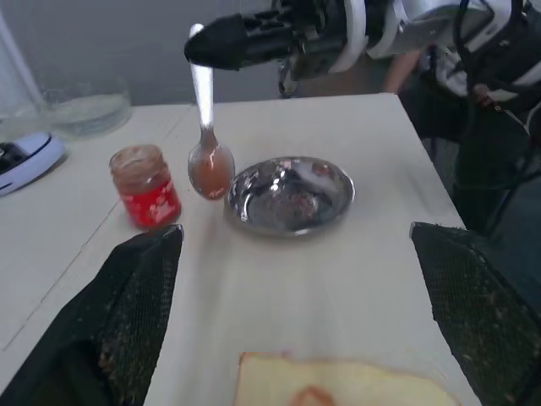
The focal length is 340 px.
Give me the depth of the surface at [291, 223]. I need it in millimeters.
345 mm.
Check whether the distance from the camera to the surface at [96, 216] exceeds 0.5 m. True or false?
False.
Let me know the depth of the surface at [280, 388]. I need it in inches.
8.2 in.
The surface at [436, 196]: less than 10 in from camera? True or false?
False.
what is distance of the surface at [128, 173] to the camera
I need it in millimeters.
319 mm.
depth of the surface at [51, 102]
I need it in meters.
0.612 m.
